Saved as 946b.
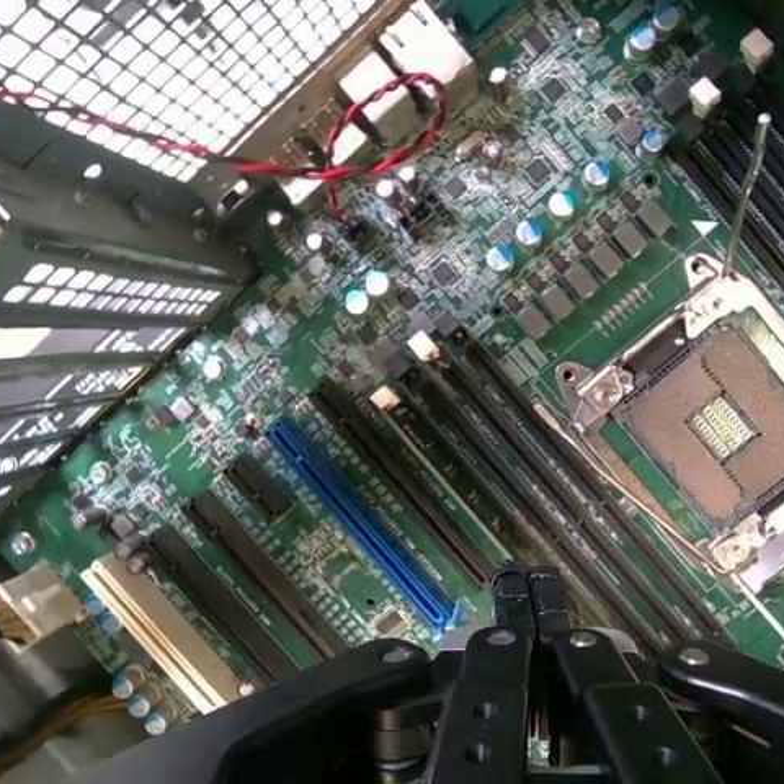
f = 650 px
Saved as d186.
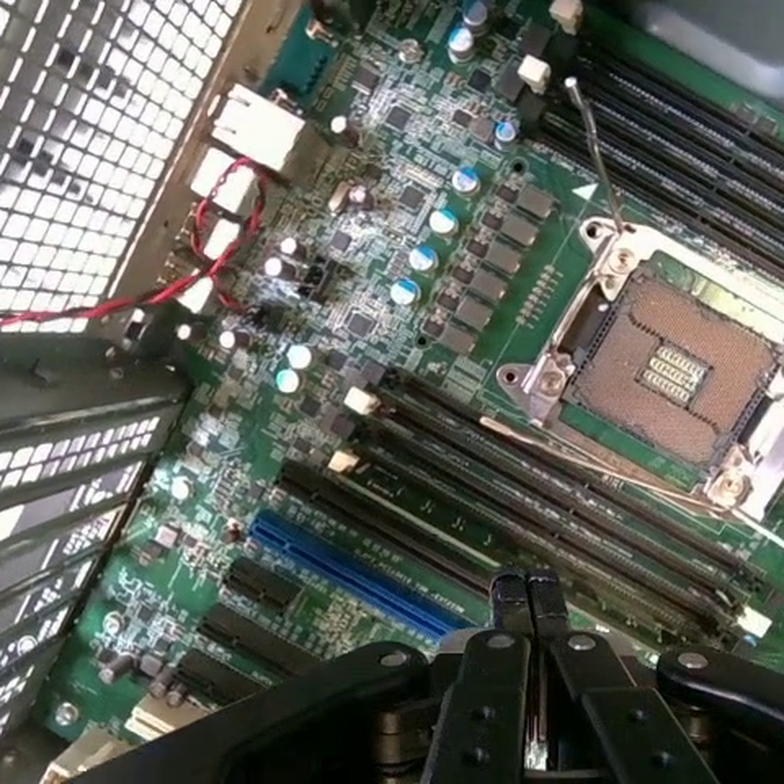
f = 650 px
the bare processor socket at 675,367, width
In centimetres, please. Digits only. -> 5.7
